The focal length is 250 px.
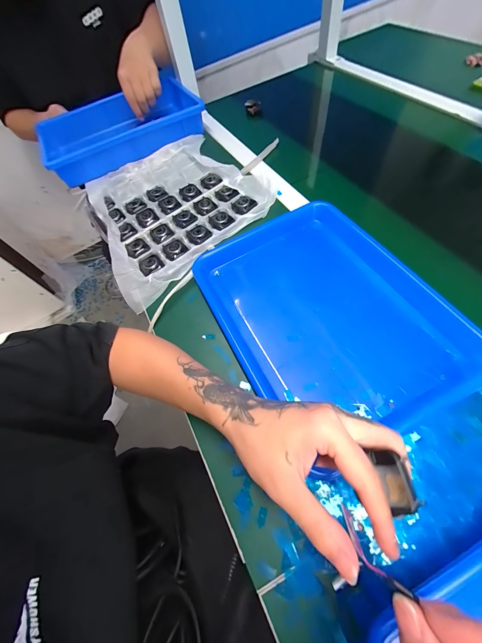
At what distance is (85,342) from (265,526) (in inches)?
10.89

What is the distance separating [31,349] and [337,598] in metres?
0.372

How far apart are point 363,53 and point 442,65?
29.0 centimetres

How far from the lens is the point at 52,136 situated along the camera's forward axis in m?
0.690

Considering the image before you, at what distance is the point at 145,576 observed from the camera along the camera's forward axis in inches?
10.94

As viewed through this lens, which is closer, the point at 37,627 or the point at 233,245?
the point at 37,627

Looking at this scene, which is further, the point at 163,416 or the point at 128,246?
the point at 163,416

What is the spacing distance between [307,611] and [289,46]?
1.821 m

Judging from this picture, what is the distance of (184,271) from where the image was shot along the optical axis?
411mm

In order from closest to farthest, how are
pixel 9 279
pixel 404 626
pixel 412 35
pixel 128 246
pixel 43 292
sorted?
1. pixel 404 626
2. pixel 128 246
3. pixel 412 35
4. pixel 9 279
5. pixel 43 292

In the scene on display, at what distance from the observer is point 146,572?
0.907 feet

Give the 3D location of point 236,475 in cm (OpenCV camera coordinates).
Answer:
(-0.5, 16.7, 27.2)

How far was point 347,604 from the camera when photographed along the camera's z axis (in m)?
0.214

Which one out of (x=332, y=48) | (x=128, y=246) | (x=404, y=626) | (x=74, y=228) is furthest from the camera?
(x=74, y=228)

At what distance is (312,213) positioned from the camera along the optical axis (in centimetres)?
41.0

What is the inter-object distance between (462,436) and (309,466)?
0.653ft

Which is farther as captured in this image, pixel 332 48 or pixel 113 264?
pixel 332 48

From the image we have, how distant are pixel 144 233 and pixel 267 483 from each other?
446mm

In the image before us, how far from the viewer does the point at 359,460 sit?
0.161 m

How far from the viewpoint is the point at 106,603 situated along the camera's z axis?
0.240m

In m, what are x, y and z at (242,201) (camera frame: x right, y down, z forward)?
(0.002, -0.218, 0.455)

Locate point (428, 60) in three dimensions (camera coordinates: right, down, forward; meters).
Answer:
(0.634, -0.880, 0.843)

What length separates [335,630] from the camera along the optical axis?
20.8cm
